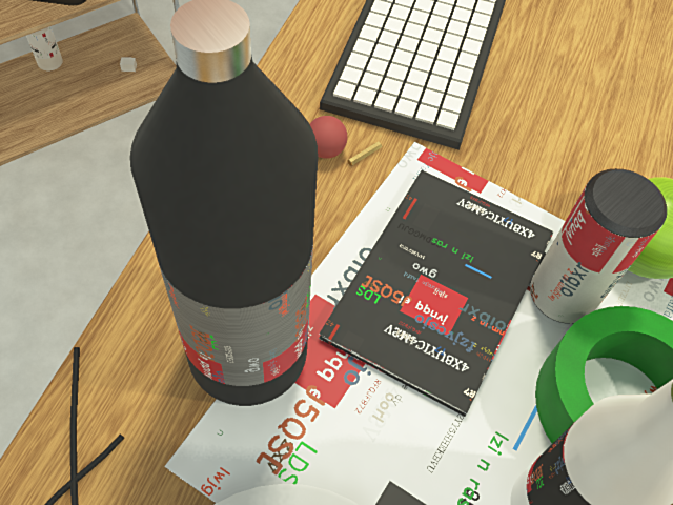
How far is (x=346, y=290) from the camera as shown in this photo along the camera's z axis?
1.880ft

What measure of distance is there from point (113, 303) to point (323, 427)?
0.608 ft

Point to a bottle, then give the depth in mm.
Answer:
(229,207), 327 mm

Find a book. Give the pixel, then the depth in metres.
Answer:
[439,290], 0.578 metres

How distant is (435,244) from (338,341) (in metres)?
0.116

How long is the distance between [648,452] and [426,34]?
0.471 meters

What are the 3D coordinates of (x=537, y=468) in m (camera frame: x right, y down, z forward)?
(0.122, 0.131, 0.456)

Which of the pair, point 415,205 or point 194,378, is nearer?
point 194,378

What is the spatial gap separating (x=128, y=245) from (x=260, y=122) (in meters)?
1.361

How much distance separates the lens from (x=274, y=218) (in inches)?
13.30

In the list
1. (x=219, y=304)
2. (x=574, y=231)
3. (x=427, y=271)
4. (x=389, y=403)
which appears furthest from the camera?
(x=427, y=271)

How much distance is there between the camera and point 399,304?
57.0 cm

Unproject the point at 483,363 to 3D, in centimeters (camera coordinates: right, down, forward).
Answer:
(10.7, 8.1, 54.9)

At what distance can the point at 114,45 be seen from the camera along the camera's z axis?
1.889 m

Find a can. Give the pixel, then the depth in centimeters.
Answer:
[597, 243], 48.4 centimeters

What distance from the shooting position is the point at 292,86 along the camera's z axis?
689 mm

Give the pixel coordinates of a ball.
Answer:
[329, 136]

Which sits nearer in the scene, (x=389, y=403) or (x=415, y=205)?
(x=389, y=403)

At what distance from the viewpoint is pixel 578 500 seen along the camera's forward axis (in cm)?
40.4

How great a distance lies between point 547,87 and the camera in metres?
0.706

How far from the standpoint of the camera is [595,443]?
14.86 inches
